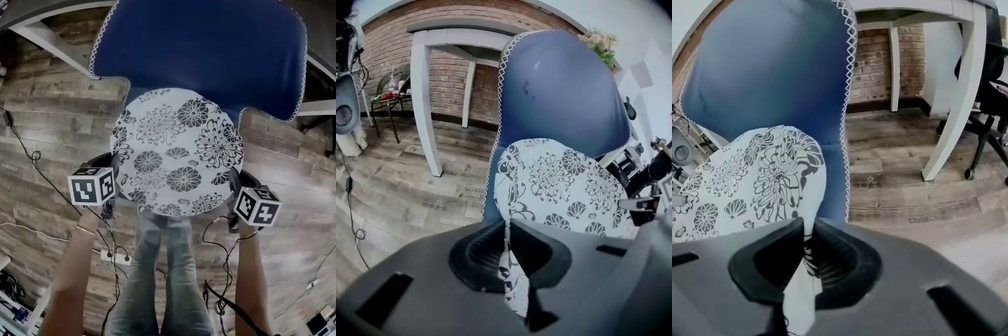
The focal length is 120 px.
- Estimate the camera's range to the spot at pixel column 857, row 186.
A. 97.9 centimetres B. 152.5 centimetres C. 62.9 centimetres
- A.
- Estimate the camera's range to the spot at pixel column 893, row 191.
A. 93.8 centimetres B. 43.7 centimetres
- A.
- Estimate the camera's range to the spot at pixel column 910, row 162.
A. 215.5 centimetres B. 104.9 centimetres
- B.
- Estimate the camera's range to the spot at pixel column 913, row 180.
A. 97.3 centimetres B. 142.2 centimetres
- A.
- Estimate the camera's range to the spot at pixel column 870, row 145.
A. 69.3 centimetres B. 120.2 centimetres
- B.
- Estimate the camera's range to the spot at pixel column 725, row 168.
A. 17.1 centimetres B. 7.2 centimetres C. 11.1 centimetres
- A.
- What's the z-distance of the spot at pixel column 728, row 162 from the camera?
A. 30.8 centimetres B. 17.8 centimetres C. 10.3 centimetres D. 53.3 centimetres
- B.
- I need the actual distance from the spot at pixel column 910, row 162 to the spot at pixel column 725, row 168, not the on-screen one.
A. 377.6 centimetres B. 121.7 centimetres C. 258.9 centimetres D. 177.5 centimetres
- B.
